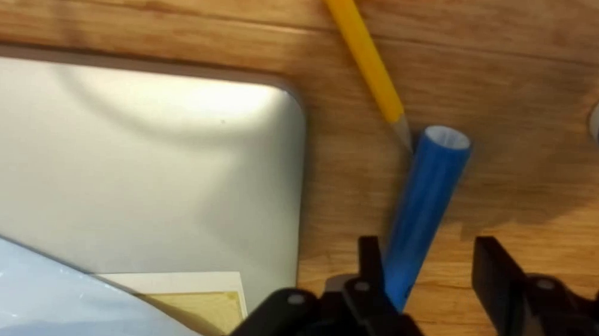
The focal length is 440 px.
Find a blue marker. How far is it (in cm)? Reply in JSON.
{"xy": [444, 150], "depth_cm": 15.0}
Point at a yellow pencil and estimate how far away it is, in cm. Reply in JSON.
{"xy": [383, 85], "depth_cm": 14.6}
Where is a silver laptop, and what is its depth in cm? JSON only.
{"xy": [132, 157], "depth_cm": 15.1}
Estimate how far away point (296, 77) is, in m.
0.149
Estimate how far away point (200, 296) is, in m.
0.189
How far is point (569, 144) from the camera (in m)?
0.167
